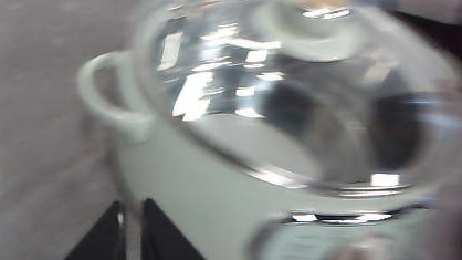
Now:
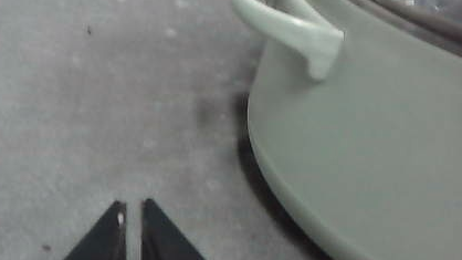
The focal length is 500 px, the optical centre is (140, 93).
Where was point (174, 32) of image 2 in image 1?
[63, 41]
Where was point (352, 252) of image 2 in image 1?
hidden
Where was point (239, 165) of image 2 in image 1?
[112, 166]
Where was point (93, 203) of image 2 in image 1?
[8, 216]
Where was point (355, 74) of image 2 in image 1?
[159, 141]
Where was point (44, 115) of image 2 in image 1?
out of view
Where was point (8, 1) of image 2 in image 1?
out of view
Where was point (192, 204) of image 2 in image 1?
[79, 204]
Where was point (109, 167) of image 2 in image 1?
[18, 184]
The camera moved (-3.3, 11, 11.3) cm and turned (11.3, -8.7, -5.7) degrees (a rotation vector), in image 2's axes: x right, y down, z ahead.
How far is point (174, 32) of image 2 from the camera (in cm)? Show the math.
In image 1: (63, 41)
Lens distortion: small
Corrected for the turn = (63, 41) rotated by (-11.3, 8.7, 5.7) degrees = (140, 136)
Disparity in y = 136 - 32 = 104 px
Pixels from centre = 136 - 93 = 43 px
Depth = (focal length · move down - pixels from centre · move ahead) / disparity = (500 · 11 - 43 · 11.3) / 104 = (5500 - 485.9) / 104 = 5014.1 / 104 = 48.2 cm
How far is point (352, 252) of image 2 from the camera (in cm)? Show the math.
In image 1: hidden, so can't triangulate
Depth by eye ≈ 23.2 cm
